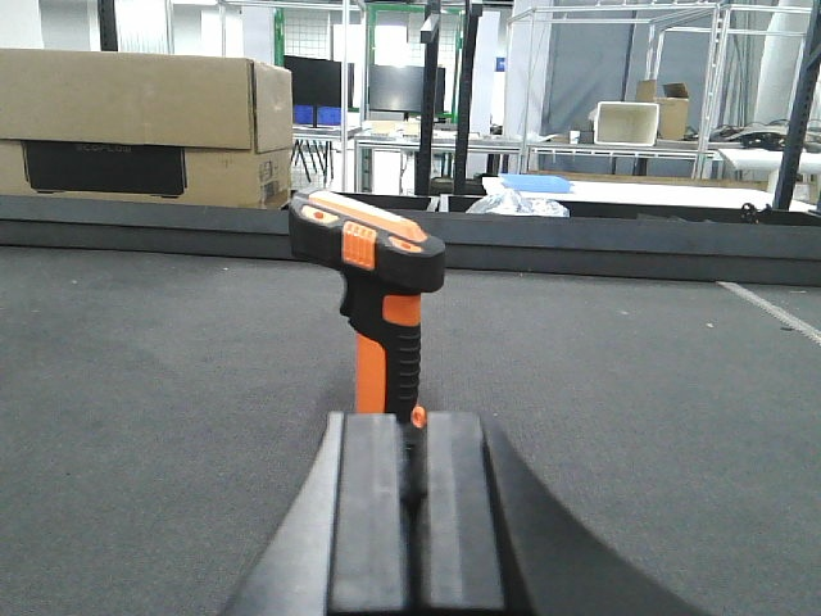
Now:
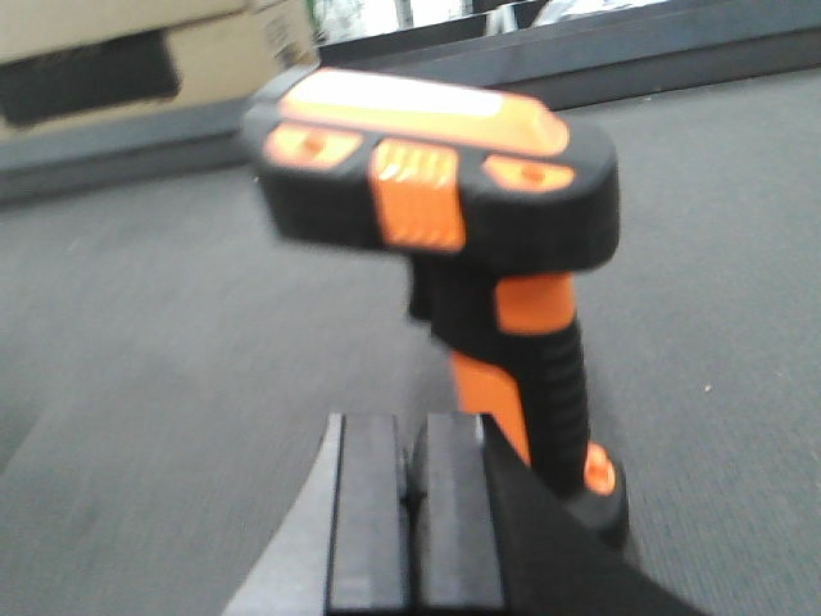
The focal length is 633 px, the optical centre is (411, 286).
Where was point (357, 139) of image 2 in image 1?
[337, 217]
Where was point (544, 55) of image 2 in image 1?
[455, 229]
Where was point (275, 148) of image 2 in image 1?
[303, 212]
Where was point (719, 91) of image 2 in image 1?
[567, 279]
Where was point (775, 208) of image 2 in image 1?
[571, 344]
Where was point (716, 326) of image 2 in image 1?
[513, 391]
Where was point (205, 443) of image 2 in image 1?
[180, 401]
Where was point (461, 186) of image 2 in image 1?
[376, 242]
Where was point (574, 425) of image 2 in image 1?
[411, 382]
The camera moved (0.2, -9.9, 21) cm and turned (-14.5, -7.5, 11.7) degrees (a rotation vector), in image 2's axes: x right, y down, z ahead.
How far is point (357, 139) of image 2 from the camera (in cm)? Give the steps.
Match in image 1: (337, 217)
Lens distortion: small
Without the rotation = (337, 217) rotated by (14.5, 7.5, -11.7) degrees = (388, 58)
Parallax in y = 58 - 139 = -81 px
Pixels from centre = 58 - 286 = -228 px
Depth = (focal length * move down - pixels from centre * move ahead) / parallax = (633 * (-9.9) - (-228) * 21) / (-81) = (-6266.7 - (-4788)) / (-81) = -1478.7 / (-81) = 18.3 cm
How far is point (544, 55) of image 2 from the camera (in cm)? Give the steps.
Match in image 1: (455, 229)
Lens distortion: small
Without the rotation = (455, 229) rotated by (14.5, 7.5, -11.7) degrees = (514, 41)
Parallax in x = 514 - 544 = -30 px
Pixels from centre = 514 - 411 = 103 px
Depth = (focal length * move right - pixels from centre * move ahead) / parallax = (633 * 0.2 - 103 * 21) / (-30) = (126.6 - 2163) / (-30) = -2036.4 / (-30) = 67.9 cm
